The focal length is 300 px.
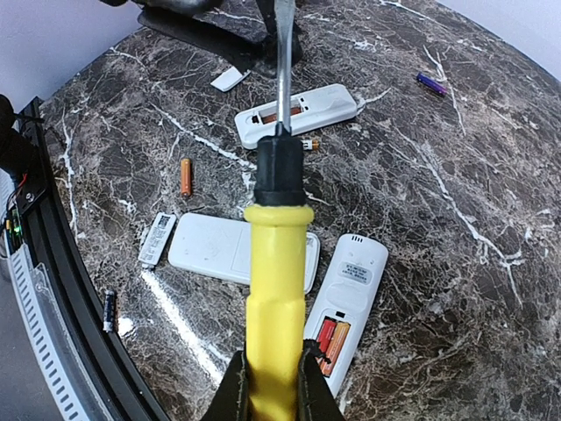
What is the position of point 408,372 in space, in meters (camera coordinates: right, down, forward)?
(0.113, 0.134, 0.208)

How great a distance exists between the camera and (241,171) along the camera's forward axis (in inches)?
12.15

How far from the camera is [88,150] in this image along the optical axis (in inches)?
14.33

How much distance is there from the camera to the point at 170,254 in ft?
0.865

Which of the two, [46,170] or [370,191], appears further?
[46,170]

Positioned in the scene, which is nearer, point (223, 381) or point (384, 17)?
point (223, 381)

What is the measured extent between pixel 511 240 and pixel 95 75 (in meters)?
0.665

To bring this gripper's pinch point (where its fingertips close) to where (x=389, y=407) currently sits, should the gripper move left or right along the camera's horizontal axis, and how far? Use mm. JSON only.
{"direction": "right", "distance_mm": 96}

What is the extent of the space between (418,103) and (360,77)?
8.0cm

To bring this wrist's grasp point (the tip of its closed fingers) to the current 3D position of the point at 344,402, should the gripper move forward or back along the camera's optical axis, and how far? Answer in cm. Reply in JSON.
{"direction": "forward", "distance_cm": 11.3}

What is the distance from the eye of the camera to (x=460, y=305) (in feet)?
0.727

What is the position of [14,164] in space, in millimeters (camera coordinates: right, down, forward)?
(-386, -70, 331)

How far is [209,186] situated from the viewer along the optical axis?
0.307m

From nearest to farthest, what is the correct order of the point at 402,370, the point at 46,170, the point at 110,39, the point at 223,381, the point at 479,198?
1. the point at 223,381
2. the point at 402,370
3. the point at 479,198
4. the point at 46,170
5. the point at 110,39

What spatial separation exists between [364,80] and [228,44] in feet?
0.978

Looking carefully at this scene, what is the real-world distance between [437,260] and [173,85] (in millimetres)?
394

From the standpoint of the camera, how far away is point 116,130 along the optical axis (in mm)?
370

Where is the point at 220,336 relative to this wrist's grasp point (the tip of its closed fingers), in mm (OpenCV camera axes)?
(-45, 57, 150)

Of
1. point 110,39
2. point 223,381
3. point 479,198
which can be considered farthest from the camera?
point 110,39

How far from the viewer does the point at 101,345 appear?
250mm

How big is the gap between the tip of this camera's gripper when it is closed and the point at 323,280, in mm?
154

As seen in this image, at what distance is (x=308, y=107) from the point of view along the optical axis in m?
0.305

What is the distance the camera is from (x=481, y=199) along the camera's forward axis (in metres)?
0.256

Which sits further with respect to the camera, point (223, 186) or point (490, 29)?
point (490, 29)

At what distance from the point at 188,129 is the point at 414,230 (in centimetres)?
27.6

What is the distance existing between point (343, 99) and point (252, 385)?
0.300 meters

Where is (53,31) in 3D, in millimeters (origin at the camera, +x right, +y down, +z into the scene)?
(-430, -354, 408)
